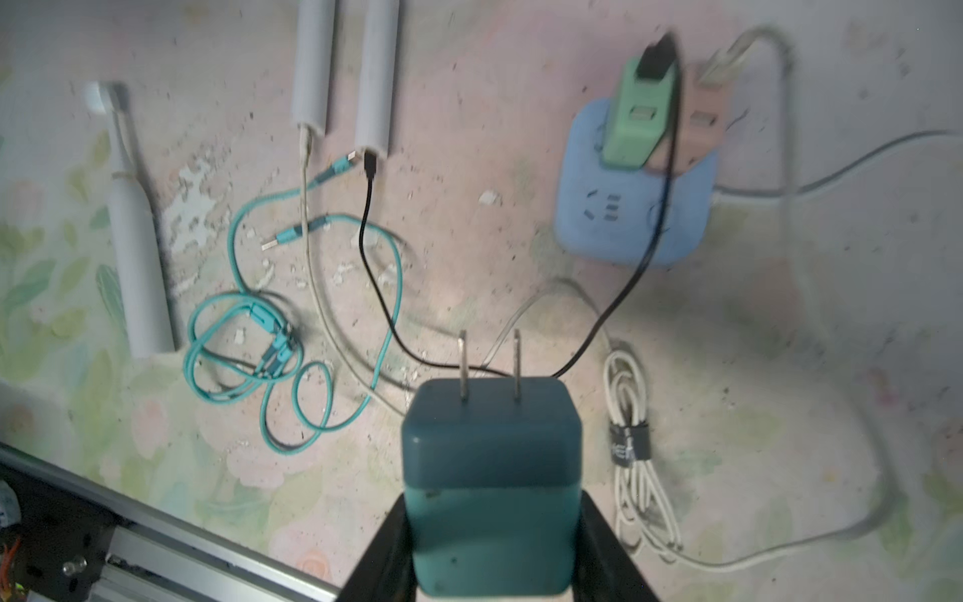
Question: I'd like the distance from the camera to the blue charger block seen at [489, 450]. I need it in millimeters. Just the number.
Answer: 73

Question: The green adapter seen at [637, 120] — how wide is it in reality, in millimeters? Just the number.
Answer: 29

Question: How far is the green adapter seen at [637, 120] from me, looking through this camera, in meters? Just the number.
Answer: 0.181

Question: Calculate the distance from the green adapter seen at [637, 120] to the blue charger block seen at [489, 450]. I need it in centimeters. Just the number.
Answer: 18.3

